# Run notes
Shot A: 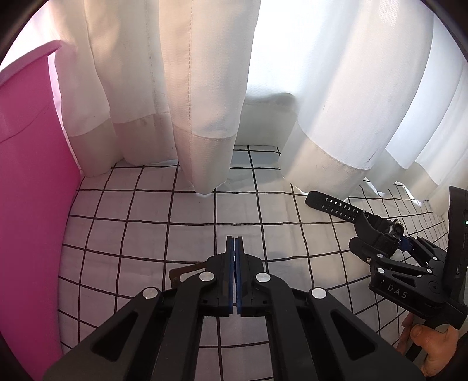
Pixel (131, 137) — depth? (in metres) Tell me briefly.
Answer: 0.171 metres, roughly.
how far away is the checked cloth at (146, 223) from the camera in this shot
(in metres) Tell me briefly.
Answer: 0.164 metres or so.
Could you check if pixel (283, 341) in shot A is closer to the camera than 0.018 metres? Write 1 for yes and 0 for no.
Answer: 0
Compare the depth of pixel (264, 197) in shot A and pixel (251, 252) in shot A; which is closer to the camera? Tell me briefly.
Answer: Closer: pixel (251, 252) in shot A
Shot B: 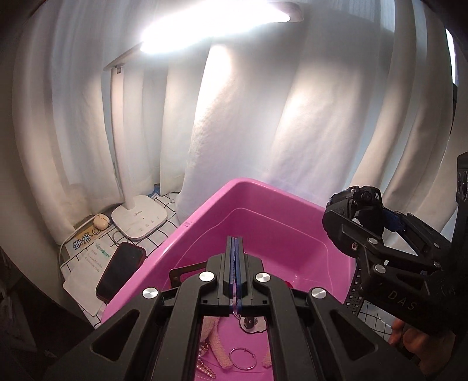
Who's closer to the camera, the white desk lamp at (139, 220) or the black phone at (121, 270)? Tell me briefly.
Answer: The black phone is nearer the lens.
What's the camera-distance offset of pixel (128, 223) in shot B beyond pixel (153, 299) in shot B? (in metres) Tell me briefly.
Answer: Around 0.347 metres, I think.
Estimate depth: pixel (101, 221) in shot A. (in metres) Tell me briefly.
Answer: The camera is 0.154 metres from pixel (101, 221) in shot A.
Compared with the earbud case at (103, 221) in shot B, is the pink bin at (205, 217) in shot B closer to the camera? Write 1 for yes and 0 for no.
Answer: 1
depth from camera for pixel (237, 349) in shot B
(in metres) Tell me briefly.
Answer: Roughly 0.239 metres.
